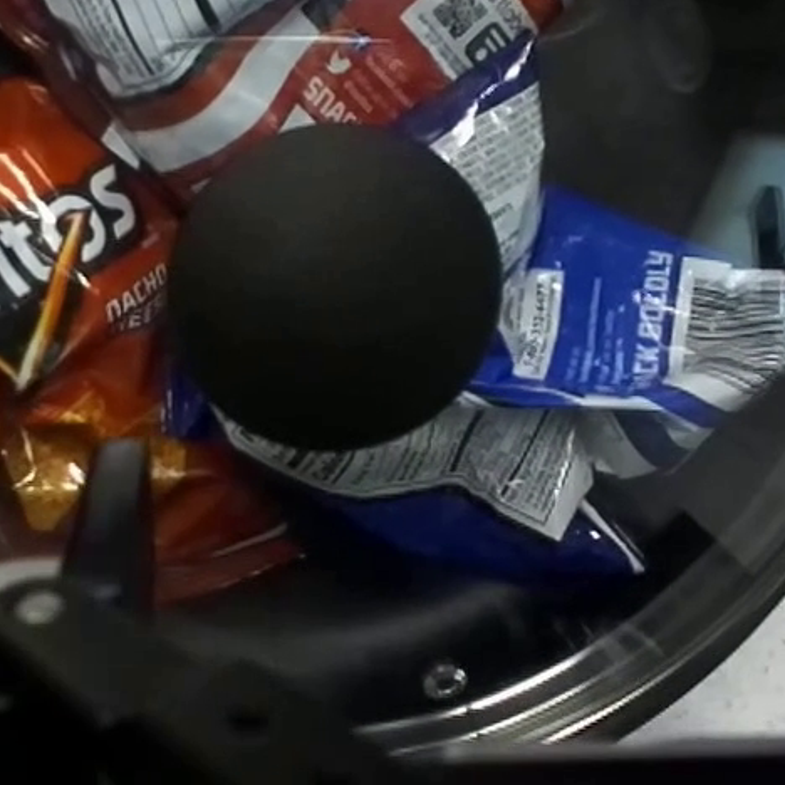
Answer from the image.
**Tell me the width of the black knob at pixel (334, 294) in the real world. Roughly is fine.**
6 centimetres

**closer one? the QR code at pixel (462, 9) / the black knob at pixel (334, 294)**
the black knob

